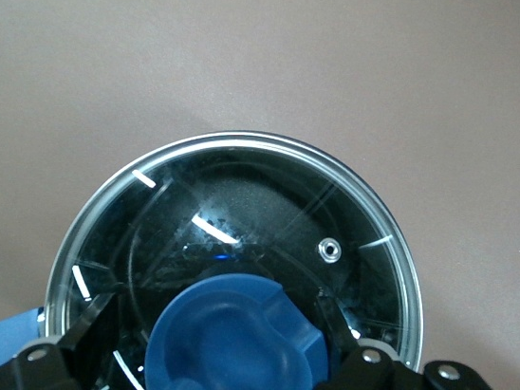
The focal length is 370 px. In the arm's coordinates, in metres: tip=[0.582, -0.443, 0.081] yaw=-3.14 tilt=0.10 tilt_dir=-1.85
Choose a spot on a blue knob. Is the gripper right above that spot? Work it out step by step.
Blue knob: pixel (233, 338)
Spot straight below the gripper: (216, 305)
Gap right in the image ≈ 0.007 m
Gap up in the image ≈ 0.004 m
Image right, in the arm's axes = (cos(yaw), sin(yaw)) = (cos(-3.14), sin(-3.14)) = (-1.000, -0.002)
Image up, in the arm's axes = (-sin(yaw), cos(yaw)) = (0.002, -1.000)
Move = gap right * image right + gap up * image up = 0.007 * (-1.000, -0.002) + 0.004 * (0.002, -1.000) = (-0.007, -0.004) m
New position = tip + move = (0.582, -0.443) + (-0.007, -0.004) = (0.575, -0.447) m
Distance to move = sqrt((-0.007)^2 + (-0.004)^2) = 0.008 m
Lined up (within 0.02 m)? 0.008 < 0.02, so yes
